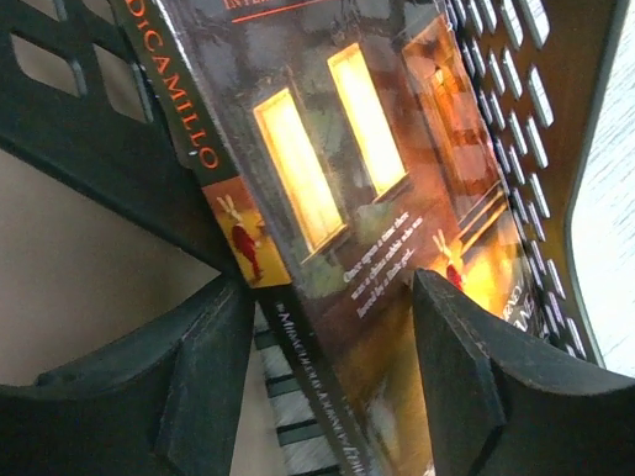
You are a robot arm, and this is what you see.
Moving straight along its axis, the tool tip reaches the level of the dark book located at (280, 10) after 3.5 cm.
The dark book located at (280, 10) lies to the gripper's left.
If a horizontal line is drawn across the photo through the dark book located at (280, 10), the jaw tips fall below it.
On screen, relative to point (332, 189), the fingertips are lower.
